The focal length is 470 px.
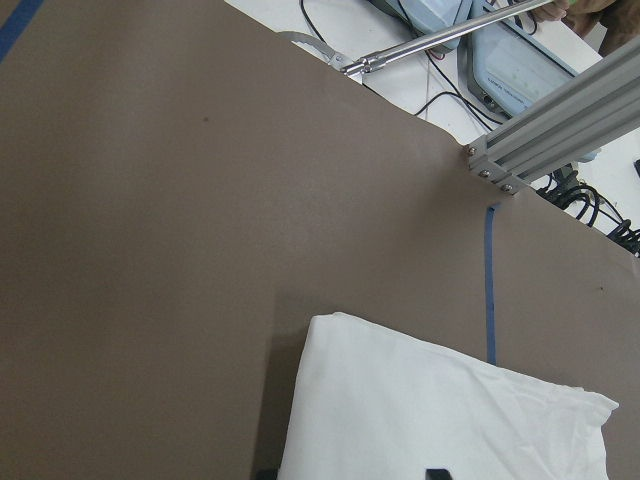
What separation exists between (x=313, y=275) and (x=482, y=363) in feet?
0.53

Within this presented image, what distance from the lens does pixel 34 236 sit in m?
0.24

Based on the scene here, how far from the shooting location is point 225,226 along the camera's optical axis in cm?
29.9

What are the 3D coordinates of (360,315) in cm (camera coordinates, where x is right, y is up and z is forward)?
(2.8, -5.2, 33.1)

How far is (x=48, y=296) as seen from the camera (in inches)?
9.15

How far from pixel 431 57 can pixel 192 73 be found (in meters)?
0.48

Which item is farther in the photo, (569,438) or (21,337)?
(569,438)

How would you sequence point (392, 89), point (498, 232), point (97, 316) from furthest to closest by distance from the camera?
point (392, 89)
point (498, 232)
point (97, 316)

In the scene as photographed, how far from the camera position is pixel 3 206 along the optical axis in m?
0.24

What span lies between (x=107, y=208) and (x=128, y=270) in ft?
0.12

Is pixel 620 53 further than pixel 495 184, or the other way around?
pixel 495 184

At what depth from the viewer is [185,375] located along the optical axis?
25.3 centimetres

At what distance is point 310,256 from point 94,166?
146 mm

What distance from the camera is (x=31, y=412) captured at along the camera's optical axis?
0.21 m

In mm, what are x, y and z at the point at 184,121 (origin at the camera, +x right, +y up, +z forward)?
(-91, 81, 310)

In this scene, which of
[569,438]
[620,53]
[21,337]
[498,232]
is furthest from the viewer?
[498,232]

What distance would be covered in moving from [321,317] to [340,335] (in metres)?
0.02

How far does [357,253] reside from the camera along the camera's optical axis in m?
0.35

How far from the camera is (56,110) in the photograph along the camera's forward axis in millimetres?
268

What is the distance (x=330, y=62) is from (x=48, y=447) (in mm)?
475

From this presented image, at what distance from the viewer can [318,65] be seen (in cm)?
40.1

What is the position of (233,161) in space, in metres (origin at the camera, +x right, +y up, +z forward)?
(-0.060, 0.056, 0.320)

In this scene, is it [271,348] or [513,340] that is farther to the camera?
[513,340]
